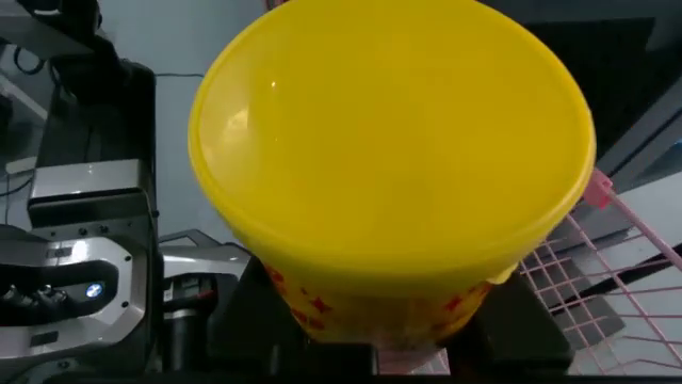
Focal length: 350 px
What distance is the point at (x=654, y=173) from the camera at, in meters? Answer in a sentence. The point at (x=654, y=173) appears at a camera distance of 0.598 m.
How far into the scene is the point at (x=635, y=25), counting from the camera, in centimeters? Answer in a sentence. The depth of the point at (x=635, y=25) is 25.5 cm.
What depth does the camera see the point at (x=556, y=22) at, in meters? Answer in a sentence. Measured from the camera, the point at (x=556, y=22) is 0.235 m away.
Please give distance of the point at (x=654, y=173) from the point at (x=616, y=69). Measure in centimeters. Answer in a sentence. A straight line from the point at (x=654, y=173) to the point at (x=616, y=69) would be 44.2 cm long.
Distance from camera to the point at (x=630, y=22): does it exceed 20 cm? Yes
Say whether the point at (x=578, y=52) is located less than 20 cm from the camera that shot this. No
